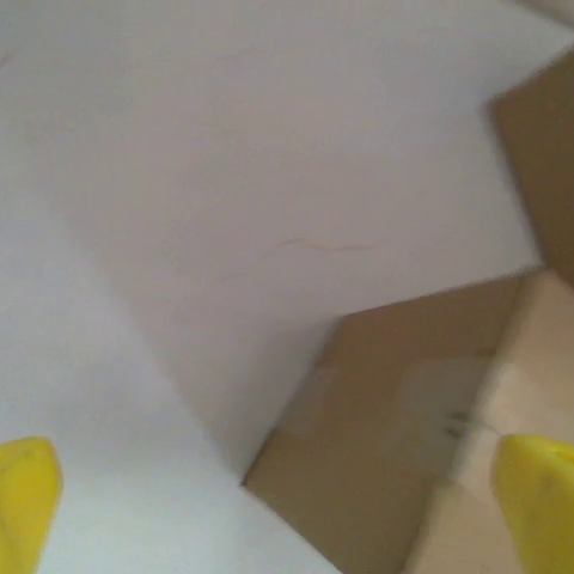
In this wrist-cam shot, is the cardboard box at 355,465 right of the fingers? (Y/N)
Y

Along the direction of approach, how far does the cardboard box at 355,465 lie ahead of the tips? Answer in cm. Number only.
7.3

